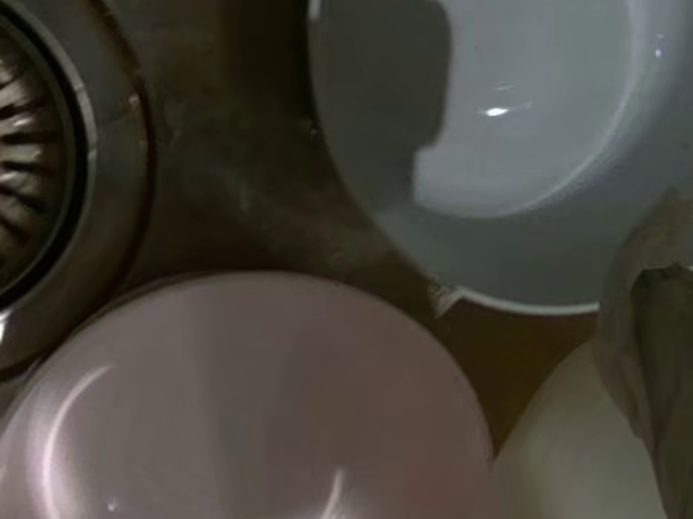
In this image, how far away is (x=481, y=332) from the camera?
0.276m

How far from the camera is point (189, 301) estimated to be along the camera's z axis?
0.237 m

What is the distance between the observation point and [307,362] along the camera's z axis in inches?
9.93

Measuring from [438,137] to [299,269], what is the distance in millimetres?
48

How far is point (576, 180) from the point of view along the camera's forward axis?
0.864 feet

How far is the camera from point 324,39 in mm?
230

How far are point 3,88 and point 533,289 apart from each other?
13.4cm

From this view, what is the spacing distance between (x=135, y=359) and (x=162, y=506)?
1.77 inches

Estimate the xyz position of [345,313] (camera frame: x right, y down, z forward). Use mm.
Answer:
(-1, 14, 248)

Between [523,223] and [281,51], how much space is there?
7.7cm

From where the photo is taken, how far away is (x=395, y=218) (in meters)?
0.239

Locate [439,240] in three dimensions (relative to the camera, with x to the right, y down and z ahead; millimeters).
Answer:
(22, -4, 243)

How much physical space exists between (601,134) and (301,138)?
0.079m

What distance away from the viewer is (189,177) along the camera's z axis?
0.771ft

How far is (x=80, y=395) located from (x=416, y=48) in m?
0.119

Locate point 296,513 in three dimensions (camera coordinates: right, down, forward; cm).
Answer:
(-1.5, 7.2, 26.6)

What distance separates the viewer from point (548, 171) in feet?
0.853

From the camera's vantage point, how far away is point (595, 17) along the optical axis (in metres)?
0.252
